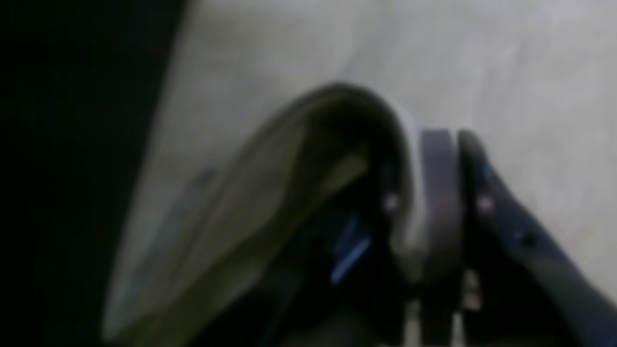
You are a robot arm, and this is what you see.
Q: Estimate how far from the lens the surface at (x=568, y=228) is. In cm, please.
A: Somewhere near 15.8 centimeters.
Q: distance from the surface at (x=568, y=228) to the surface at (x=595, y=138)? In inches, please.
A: Roughly 1.4 inches.
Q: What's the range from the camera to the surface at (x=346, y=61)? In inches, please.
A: Its depth is about 6.1 inches.
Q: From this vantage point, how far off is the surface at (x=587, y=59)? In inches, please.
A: About 6.6 inches.
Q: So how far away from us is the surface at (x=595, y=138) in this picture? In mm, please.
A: 164 millimeters or so.
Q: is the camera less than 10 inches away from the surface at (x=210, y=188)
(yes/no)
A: yes
